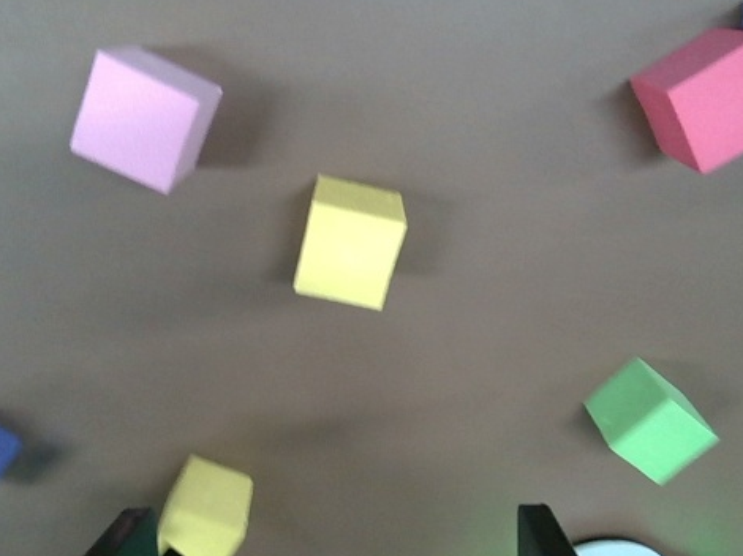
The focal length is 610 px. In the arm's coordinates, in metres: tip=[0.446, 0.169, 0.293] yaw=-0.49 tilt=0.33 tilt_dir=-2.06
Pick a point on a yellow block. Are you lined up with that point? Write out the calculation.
Yellow block: at (356, 225)
Spot straight below the gripper: (358, 222)
Error right in the image ≈ -0.001 m
Error up in the image ≈ -0.003 m
Image right, in the arm's axes = (cos(yaw), sin(yaw)) = (cos(-0.49), sin(-0.49)) = (0.882, -0.471)
Image up, in the arm's axes = (-sin(yaw), cos(yaw)) = (0.471, 0.882)
Move = error right × image right + error up × image up = -0.001 × (0.882, -0.471) + (-0.003) × (0.471, 0.882) = (-0.002, -0.002) m
New position = tip + move = (0.446, 0.169) + (-0.002, -0.002) = (0.444, 0.167) m
Distance to move = √((-0.002)² + (-0.002)²) = 0.003 m
Lined up (within 0.02 m)? 0.003 < 0.02, so yes
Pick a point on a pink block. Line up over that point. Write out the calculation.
Pink block: at (146, 114)
Spot straight below the gripper: (358, 222)
Error right in the image ≈ -0.119 m
Error up in the image ≈ 0.067 m
Image right, in the arm's axes = (cos(yaw), sin(yaw)) = (cos(-0.49), sin(-0.49)) = (0.882, -0.471)
Image up, in the arm's axes = (-sin(yaw), cos(yaw)) = (0.471, 0.882)
Move = error right × image right + error up × image up = -0.119 × (0.882, -0.471) + 0.067 × (0.471, 0.882) = (-0.073, 0.115) m
New position = tip + move = (0.446, 0.169) + (-0.073, 0.115) = (0.373, 0.284) m
Distance to move = √((-0.073)² + 0.115²) = 0.136 m
Lined up to begin with (within 0.02 m)? 0.136 ≥ 0.02, so no
